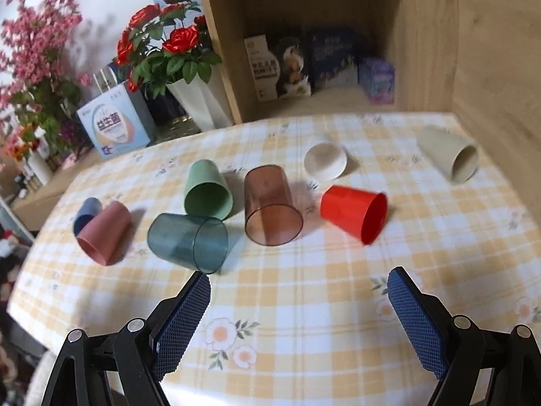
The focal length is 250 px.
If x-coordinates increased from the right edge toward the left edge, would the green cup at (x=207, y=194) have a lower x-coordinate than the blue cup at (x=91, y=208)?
yes
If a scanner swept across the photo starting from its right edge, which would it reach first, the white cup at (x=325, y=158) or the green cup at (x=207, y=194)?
the white cup
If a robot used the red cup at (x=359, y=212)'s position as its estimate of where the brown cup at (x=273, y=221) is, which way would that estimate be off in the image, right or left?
right
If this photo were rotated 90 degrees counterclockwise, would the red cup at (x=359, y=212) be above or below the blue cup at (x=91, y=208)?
above
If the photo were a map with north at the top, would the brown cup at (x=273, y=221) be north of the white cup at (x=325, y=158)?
no
